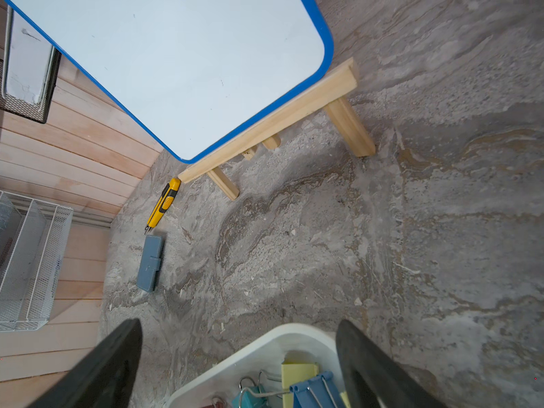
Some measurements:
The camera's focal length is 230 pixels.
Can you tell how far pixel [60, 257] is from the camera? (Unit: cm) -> 63.3
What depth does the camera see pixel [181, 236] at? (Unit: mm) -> 431
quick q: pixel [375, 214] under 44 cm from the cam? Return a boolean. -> true
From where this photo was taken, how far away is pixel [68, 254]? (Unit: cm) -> 70.4
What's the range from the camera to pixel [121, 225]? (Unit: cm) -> 72.1
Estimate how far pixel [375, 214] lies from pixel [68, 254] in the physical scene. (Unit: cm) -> 95.4
